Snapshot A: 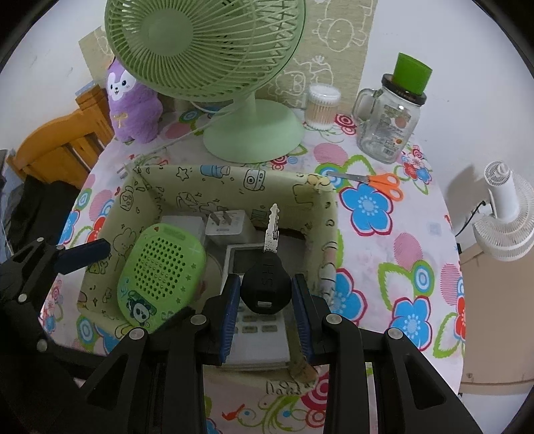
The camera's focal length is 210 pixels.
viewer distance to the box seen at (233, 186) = 17.2cm
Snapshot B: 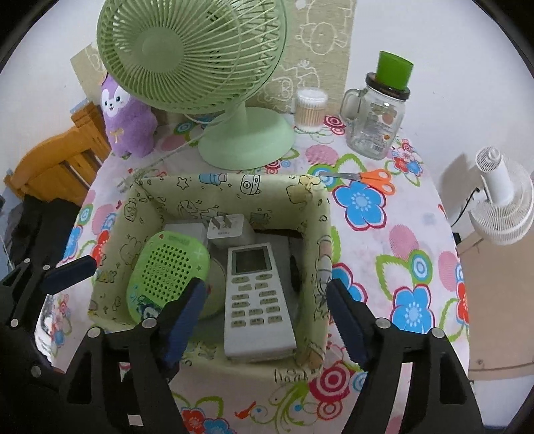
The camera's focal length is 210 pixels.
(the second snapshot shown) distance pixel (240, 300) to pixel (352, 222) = 18.8cm
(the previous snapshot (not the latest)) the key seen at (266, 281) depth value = 11.9cm
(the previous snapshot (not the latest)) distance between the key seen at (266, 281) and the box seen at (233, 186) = 8.9cm
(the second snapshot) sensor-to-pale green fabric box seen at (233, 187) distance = 18.0cm
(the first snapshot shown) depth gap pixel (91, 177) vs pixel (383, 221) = 6.2cm
